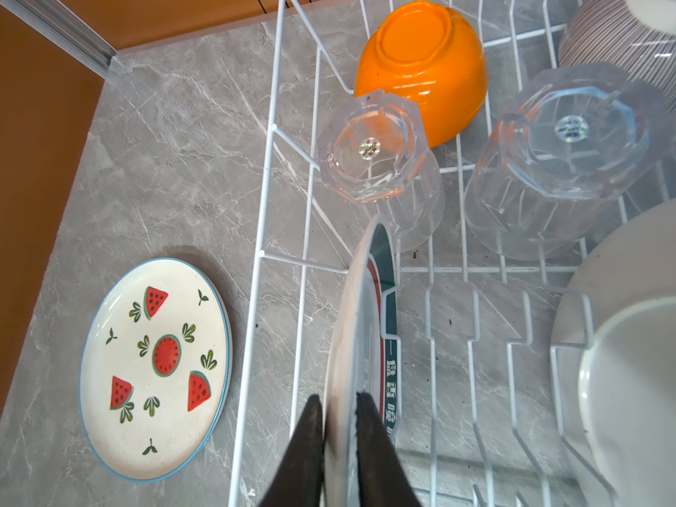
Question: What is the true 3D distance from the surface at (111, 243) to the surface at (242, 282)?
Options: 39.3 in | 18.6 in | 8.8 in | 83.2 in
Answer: 8.8 in

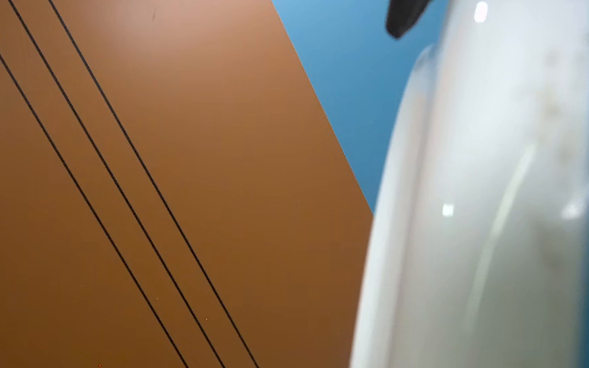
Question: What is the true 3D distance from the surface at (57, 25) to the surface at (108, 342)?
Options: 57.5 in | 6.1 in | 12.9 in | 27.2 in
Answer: 12.9 in

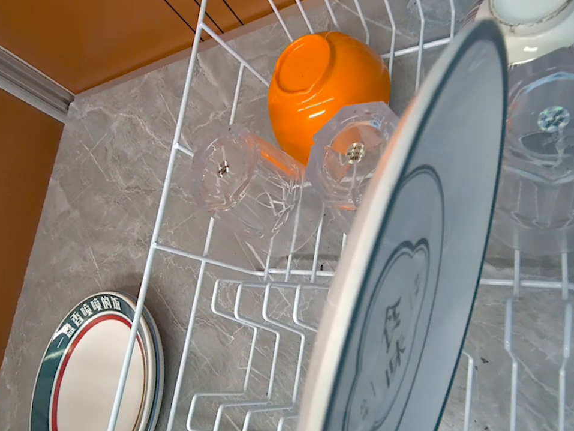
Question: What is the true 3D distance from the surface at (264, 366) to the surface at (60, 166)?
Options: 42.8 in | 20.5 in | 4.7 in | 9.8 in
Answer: 20.5 in

